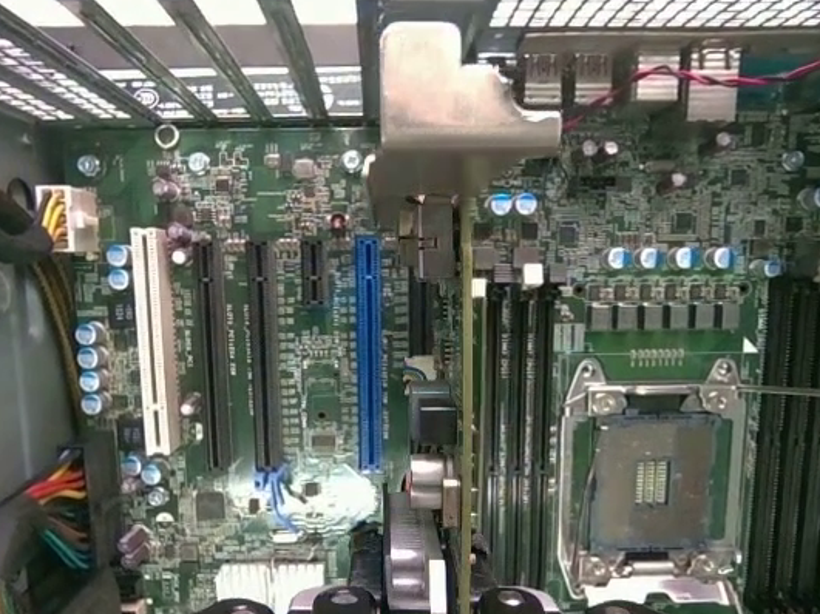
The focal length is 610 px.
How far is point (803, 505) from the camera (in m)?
0.250
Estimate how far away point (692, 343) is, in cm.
24.2
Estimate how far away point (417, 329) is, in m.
0.236
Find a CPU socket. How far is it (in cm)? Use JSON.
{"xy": [650, 449], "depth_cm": 24.7}
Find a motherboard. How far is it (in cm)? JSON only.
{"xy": [667, 264], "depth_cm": 23.8}
